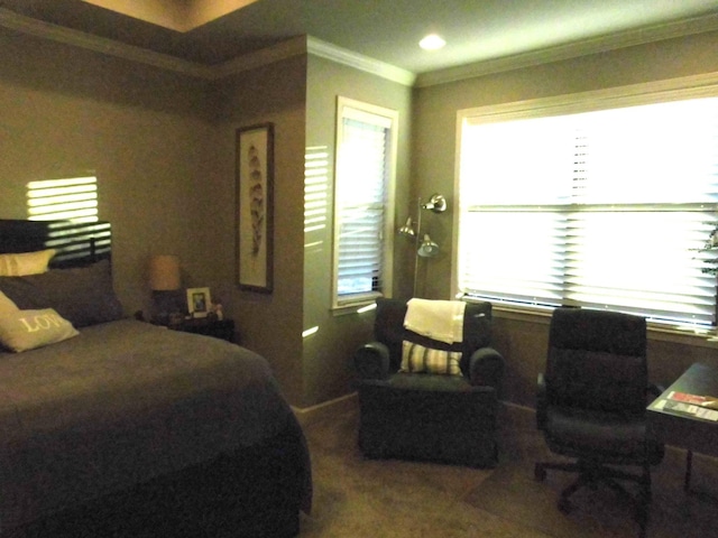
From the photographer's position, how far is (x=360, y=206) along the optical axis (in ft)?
13.9

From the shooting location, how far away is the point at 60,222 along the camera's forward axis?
12.0 feet

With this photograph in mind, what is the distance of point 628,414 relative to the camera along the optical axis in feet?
10.1

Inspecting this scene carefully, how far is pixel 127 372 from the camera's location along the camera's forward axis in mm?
2270

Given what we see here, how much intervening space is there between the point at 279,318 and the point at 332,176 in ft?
3.55

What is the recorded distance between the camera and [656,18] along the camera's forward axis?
323cm

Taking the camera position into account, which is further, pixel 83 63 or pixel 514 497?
pixel 83 63

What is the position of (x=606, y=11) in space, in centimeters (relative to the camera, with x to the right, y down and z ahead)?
(139, -145, 314)

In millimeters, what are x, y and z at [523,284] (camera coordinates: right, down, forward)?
(1204, 111, 4082)

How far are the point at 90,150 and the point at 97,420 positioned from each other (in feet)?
7.98

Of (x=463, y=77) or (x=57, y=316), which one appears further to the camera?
(x=463, y=77)

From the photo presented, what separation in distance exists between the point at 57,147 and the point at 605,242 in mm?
3660

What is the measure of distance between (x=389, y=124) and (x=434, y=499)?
2.75 meters

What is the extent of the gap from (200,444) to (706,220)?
3081 mm

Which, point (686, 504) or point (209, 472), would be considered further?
point (686, 504)

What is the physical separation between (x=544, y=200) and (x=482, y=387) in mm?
1496

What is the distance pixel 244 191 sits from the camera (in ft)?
13.8

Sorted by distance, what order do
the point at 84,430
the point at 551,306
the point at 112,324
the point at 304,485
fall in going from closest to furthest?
the point at 84,430 → the point at 304,485 → the point at 112,324 → the point at 551,306

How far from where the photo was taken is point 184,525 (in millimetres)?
2197

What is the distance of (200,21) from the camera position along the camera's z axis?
3.48 m

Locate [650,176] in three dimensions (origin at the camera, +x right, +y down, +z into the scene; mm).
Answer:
(1833, -583, 3508)

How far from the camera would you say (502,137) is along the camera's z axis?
13.7ft

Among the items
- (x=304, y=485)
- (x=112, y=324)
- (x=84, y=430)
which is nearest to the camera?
(x=84, y=430)
